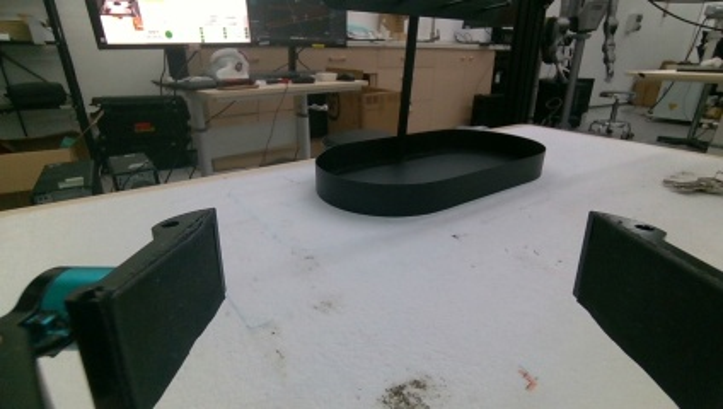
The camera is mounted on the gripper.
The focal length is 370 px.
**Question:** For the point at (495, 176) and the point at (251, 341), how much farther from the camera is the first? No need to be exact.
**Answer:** 19 cm.

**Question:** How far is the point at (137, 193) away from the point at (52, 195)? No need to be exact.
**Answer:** 87 cm.

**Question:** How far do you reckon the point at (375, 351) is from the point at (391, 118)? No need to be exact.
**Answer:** 197 cm.

